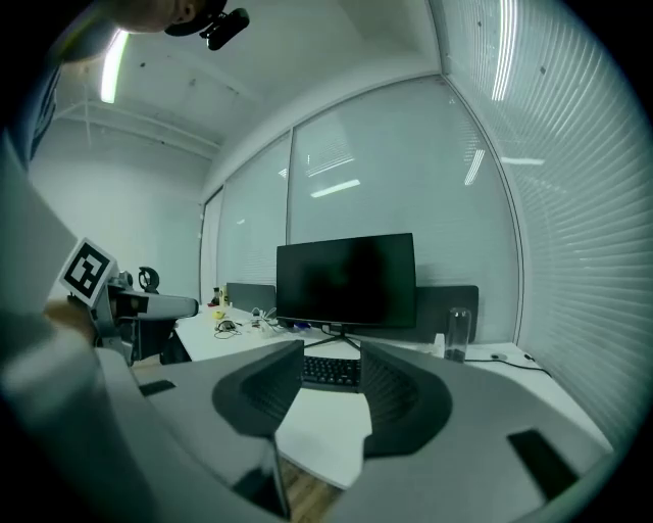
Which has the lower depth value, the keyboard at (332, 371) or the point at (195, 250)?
The keyboard at (332, 371).
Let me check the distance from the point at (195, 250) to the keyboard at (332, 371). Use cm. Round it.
278 cm.
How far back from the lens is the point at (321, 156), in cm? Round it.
90 cm.
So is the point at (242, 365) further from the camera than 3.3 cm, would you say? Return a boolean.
True
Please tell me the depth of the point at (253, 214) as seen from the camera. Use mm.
1257 mm.
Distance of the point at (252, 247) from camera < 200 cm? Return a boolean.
True
